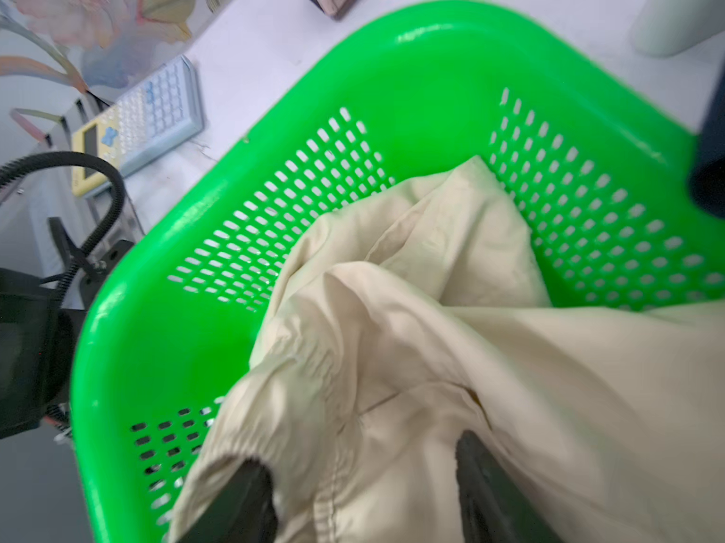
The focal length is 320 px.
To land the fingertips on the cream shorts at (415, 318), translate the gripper 1.6 cm to the right, 2.3 cm up and 3.2 cm forward.
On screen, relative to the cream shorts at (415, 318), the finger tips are lower.
